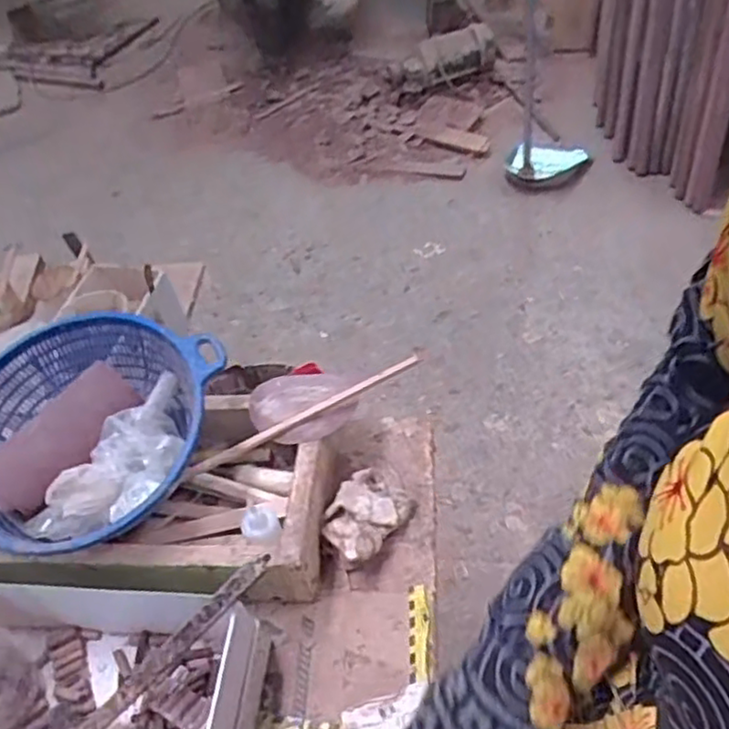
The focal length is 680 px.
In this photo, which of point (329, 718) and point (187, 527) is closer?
point (329, 718)

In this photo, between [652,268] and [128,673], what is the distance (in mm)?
1811

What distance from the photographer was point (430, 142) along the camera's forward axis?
257.6cm

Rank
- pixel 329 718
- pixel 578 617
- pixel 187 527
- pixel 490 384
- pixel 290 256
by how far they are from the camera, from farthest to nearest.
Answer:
pixel 290 256 > pixel 490 384 > pixel 187 527 > pixel 329 718 > pixel 578 617

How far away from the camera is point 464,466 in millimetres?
1661

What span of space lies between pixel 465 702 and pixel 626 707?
3.71 inches

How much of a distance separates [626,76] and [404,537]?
6.784ft

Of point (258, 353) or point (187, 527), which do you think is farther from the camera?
point (258, 353)

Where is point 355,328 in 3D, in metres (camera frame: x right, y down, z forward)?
(-0.026, -0.109, 2.034)

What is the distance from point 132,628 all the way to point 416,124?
2.357 m

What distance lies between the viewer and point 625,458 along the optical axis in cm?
43.5

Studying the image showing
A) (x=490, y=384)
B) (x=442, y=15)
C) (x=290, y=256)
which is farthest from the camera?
(x=442, y=15)

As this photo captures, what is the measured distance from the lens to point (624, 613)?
16.30 inches

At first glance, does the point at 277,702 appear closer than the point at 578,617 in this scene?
No

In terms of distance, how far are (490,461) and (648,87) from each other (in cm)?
135.1

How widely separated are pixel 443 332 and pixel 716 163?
38.08 inches

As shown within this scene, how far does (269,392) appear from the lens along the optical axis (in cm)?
73.5

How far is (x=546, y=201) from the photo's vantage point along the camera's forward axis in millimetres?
2257

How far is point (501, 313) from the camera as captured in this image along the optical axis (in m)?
2.015

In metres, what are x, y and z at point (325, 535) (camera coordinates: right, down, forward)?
(-0.038, 0.170, 0.670)

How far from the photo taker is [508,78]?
259.2cm

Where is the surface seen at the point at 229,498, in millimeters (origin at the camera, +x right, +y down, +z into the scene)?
(-141, 140, 708)

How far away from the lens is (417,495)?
28.35 inches
